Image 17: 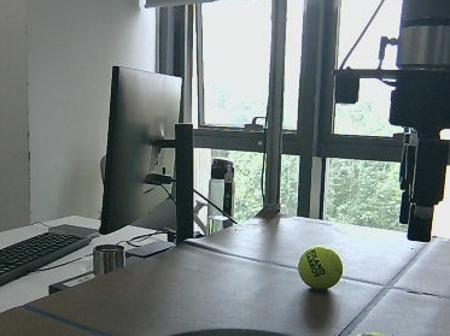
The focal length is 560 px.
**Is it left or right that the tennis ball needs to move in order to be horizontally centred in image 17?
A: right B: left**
B

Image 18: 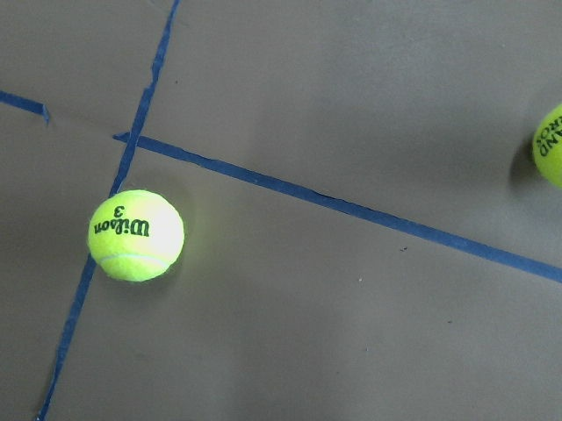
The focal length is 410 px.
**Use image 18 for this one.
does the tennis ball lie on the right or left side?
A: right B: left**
B

